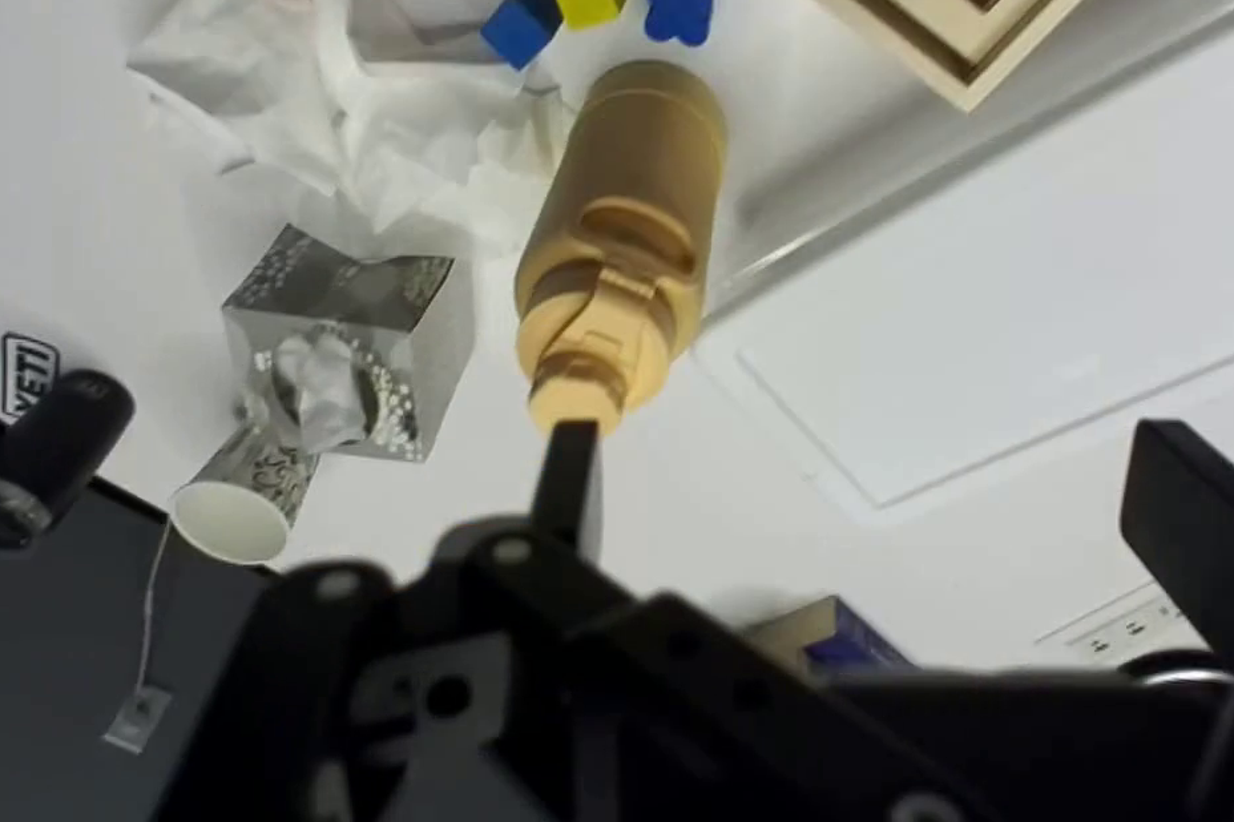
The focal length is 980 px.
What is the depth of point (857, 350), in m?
0.573
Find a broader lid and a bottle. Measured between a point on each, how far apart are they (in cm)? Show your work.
Broader lid: pixel (645, 349), depth ≈ 42.6 cm
Bottle: pixel (632, 184), depth ≈ 46.2 cm
Difference in the image plane ≈ 7.8 cm
Depth difference = 46.2 - 42.6 = 3.6 cm
Distance = sqrt(difference in the image plane^2 + depth difference^2) = sqrt(7.8^2 + 3.6^2) = 8.6 cm
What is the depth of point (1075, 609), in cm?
84.5
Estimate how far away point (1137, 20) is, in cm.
47.6
